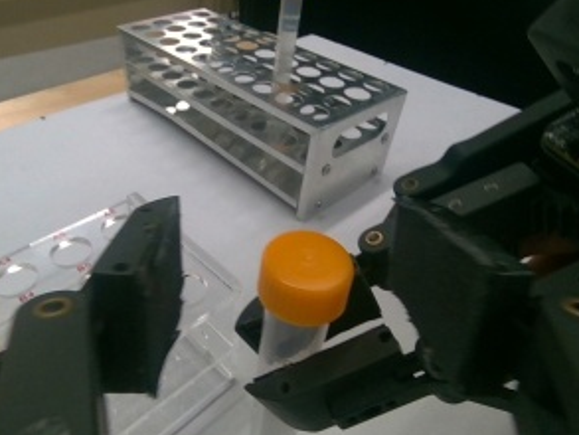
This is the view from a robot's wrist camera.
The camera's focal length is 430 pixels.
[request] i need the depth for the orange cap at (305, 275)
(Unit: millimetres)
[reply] 90
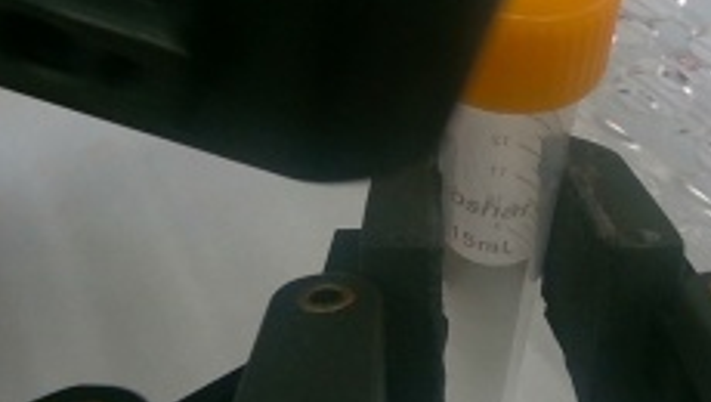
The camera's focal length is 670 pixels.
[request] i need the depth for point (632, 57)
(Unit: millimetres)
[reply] 148
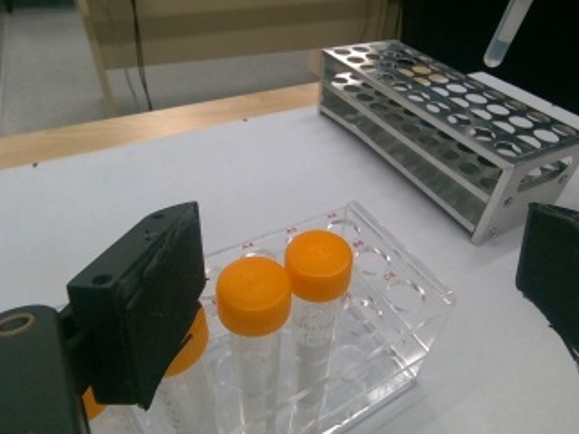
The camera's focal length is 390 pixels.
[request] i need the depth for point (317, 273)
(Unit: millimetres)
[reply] 111
